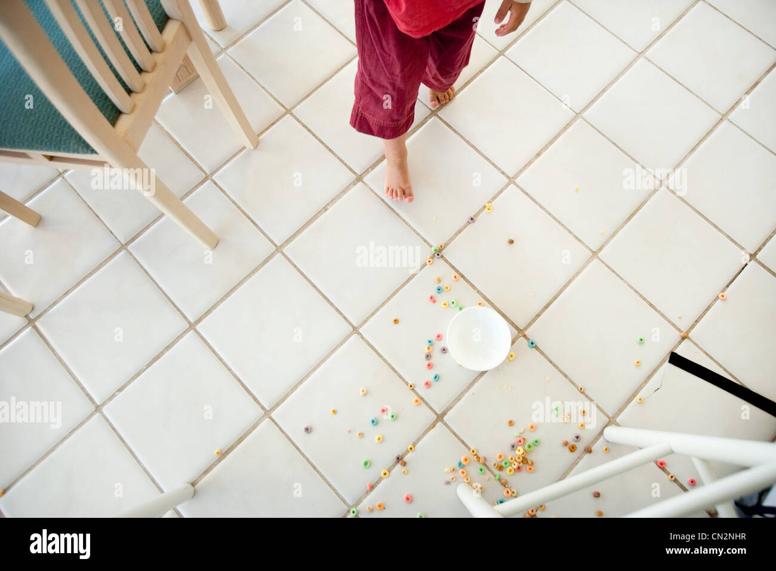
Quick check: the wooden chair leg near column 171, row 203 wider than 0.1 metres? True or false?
False.
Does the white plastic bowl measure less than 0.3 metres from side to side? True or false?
True.
